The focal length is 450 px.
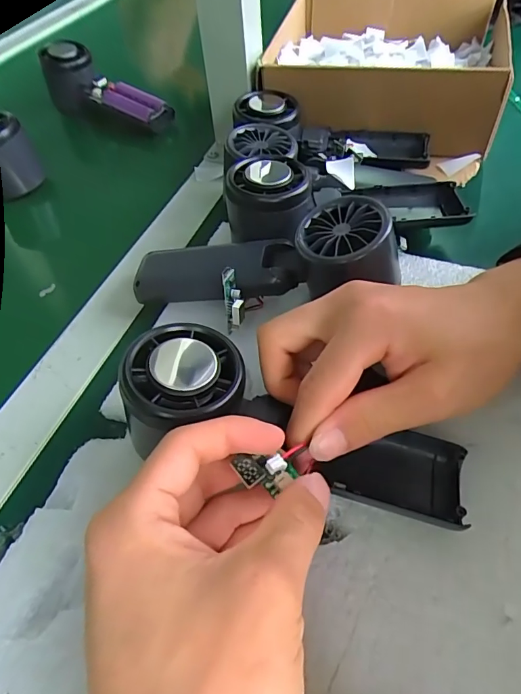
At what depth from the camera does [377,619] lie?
18.6cm

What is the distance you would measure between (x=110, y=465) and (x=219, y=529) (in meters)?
0.083

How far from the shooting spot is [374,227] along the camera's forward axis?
23.9cm

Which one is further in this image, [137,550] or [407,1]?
[407,1]

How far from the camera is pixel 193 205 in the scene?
0.372 metres

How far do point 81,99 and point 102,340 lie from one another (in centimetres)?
34.3

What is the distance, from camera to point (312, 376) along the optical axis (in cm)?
18.7

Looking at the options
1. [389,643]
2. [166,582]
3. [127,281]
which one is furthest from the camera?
[127,281]

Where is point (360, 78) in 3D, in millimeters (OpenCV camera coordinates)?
(82, -221, 368)

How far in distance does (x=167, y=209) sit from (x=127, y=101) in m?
0.182

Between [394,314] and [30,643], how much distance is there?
204mm

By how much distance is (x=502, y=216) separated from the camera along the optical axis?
13.64 inches

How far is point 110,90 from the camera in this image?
1.561ft

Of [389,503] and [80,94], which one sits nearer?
[389,503]

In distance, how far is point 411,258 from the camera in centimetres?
30.6

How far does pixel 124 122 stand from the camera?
0.477m

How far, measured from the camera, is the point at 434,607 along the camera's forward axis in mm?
186

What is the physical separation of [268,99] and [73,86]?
0.800ft

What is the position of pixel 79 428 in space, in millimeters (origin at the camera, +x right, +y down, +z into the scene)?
(-104, 47, 257)

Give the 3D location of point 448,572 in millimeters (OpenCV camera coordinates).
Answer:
(81, 98, 193)

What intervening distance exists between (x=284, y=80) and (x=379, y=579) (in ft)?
1.238

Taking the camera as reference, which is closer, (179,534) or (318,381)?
(179,534)

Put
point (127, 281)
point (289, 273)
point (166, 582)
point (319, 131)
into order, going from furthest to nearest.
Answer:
point (319, 131)
point (127, 281)
point (289, 273)
point (166, 582)
